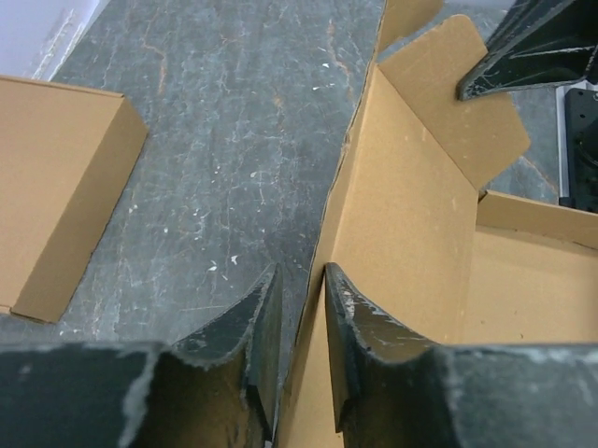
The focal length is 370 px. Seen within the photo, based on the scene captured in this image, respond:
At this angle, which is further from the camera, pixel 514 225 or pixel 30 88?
pixel 30 88

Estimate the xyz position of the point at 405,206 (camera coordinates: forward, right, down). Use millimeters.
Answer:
(229, 63, -11)

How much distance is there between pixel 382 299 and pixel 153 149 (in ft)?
1.257

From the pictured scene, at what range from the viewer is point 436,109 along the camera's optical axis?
9.88 inches

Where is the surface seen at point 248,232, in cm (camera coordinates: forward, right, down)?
(41.7, -6.5, 1.1)

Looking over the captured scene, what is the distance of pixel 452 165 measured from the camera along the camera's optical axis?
0.282 m

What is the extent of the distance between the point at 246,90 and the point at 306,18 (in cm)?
17.3

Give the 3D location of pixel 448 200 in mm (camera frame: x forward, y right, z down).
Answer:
(274, 108, -18)

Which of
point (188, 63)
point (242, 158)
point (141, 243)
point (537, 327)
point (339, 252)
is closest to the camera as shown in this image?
point (339, 252)

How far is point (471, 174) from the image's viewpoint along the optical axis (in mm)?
297

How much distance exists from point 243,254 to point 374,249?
23.3cm

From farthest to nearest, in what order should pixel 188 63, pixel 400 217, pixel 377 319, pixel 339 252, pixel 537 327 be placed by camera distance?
pixel 188 63, pixel 537 327, pixel 400 217, pixel 339 252, pixel 377 319

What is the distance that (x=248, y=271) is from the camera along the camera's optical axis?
1.306 feet

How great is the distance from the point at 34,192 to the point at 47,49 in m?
0.289

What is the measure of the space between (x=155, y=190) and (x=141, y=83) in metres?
0.185

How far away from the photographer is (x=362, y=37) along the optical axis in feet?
1.804

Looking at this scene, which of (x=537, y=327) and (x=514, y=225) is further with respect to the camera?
(x=514, y=225)

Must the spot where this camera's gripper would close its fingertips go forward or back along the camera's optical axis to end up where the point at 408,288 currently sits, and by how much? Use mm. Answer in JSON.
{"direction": "forward", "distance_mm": 73}

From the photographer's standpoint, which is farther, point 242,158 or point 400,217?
point 242,158

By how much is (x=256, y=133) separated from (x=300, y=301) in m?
0.228

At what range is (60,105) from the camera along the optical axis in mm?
419

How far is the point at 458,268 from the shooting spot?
278mm

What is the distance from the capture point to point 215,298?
0.386m

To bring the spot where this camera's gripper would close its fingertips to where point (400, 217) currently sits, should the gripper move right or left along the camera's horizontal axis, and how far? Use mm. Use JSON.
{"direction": "right", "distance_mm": 61}

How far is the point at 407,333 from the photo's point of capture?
7.9cm

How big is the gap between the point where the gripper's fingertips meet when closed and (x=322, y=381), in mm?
51

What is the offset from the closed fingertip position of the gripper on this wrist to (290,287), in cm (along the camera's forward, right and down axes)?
(24.0, -1.3, 5.0)
